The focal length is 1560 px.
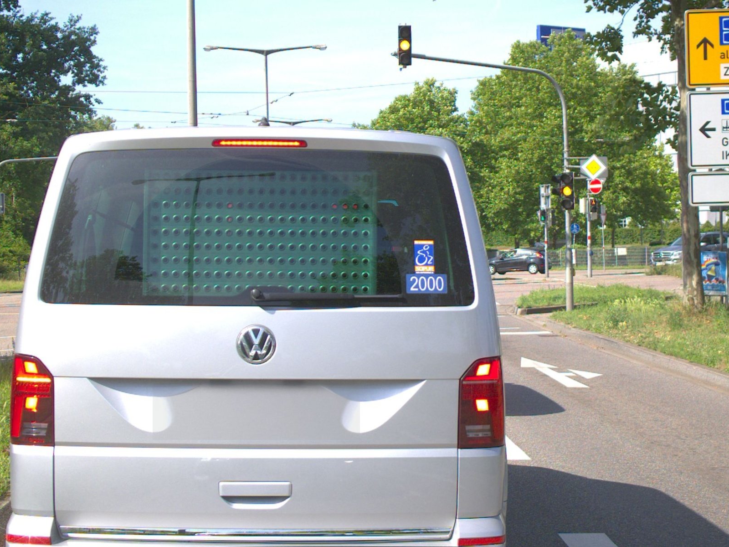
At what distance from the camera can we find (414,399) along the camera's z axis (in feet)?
17.8

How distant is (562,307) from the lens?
118 feet

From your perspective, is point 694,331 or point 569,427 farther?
point 694,331

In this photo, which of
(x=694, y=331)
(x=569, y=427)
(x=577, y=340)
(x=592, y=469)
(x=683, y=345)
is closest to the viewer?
(x=592, y=469)

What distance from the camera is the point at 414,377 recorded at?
213 inches

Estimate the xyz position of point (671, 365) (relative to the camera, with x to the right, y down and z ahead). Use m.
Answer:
(4.03, 1.20, 20.56)

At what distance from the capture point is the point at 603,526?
28.4 feet

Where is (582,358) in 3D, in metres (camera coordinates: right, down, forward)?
(3.09, 1.19, 22.14)

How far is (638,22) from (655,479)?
1811 cm

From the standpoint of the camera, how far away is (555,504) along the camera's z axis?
30.6 feet

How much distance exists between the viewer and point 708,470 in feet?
35.6

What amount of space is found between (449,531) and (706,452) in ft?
22.5

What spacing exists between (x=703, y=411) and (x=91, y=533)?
1046 cm

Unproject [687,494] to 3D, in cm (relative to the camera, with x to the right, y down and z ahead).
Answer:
(204, 139, 988)

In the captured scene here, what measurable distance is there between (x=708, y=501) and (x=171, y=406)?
4961 mm

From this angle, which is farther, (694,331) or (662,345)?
(694,331)

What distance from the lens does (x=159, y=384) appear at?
5.38m

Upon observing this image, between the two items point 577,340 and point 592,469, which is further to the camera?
point 577,340

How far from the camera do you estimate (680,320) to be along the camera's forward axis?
88.7 ft

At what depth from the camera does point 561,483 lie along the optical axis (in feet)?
33.4

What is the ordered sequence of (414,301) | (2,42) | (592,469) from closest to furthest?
(414,301) < (592,469) < (2,42)

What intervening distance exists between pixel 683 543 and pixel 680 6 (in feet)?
69.2

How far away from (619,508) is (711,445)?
3.27 metres
